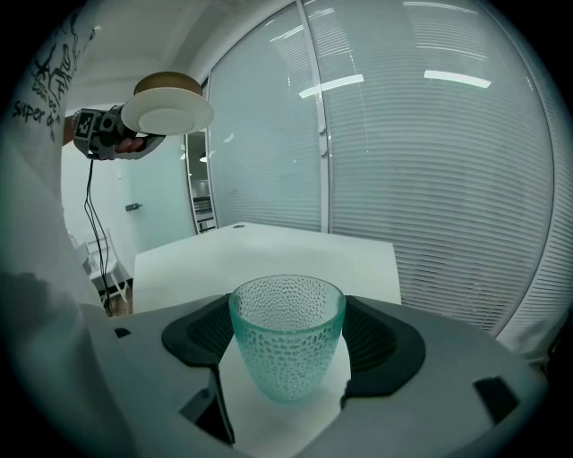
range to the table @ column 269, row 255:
38.5 cm
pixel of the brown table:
not visible
